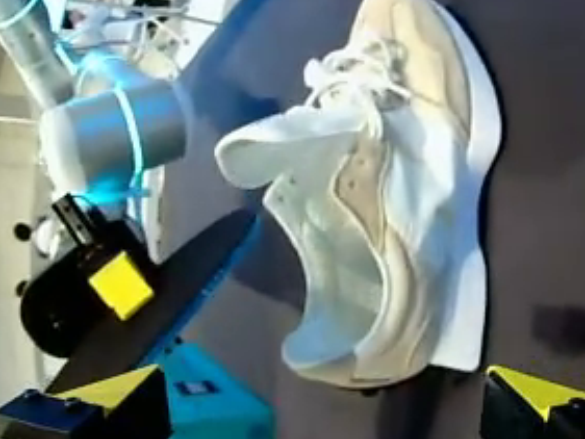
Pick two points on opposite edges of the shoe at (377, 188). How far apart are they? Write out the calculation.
True size ≈ 14.9 cm
Edge pixels: (279, 222), (496, 149)
Size in the image = √((496 - 279)² + (222 - 149)²) = 229 px
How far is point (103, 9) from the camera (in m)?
3.124
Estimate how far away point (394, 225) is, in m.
0.232
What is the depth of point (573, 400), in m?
0.078
